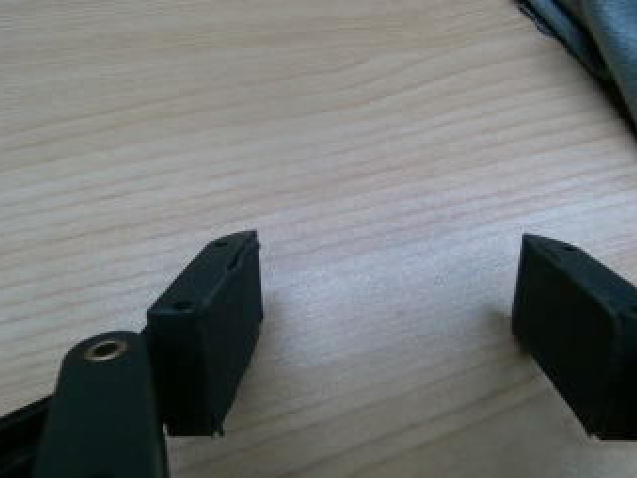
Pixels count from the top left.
**Question:** Depth-wise, how much farther is the surface at [150, 36] than the surface at [329, 228] (inches)?
**Answer:** 1.9 inches

**Question:** What is the direct line distance between the surface at [329, 228] and the surface at [518, 94] (inches)?
**Answer:** 3.3 inches

**Question:** how far the surface at [18, 427] from the surface at [4, 277]
Use inches.
**Answer:** 2.7 inches

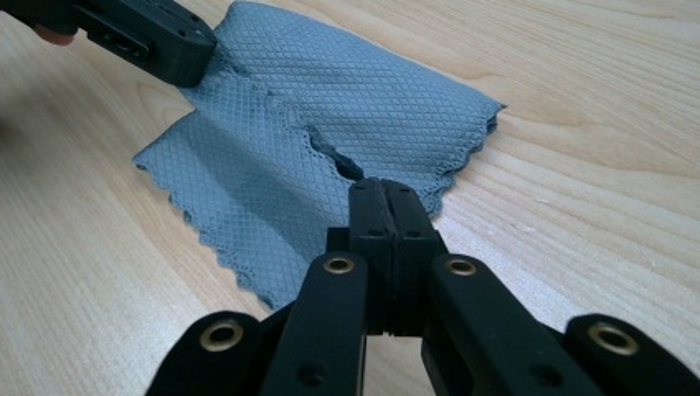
**Question:** Depth-wise, how much farther is the cloth located at [331, 99] than the surface at [449, 350] (inches)?
**Answer:** 2.9 inches

**Question:** What is the direct line distance between the surface at [47, 157] and the cloth located at [331, 99] (inches)?
**Answer:** 6.2 inches

**Question:** how far the surface at [499, 84] from the surface at [61, 213]
Use inches.
**Answer:** 8.7 inches

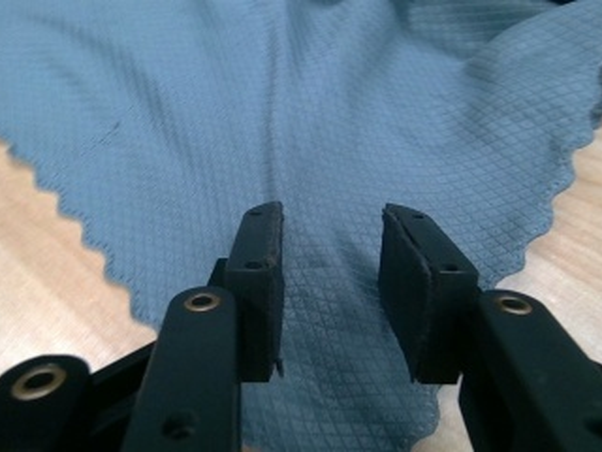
**Question:** Depth-wise, how much farther is the surface at [78, 81] than the surface at [328, 334] (inches)?
**Answer:** 2.0 inches

**Question:** What is the direct line distance between the cloth located at [277, 104] and the surface at [437, 219] (inches)?
**Answer:** 2.7 inches

**Question:** how far the surface at [17, 174] from the surface at [78, 81]
Use inches.
**Answer:** 1.6 inches

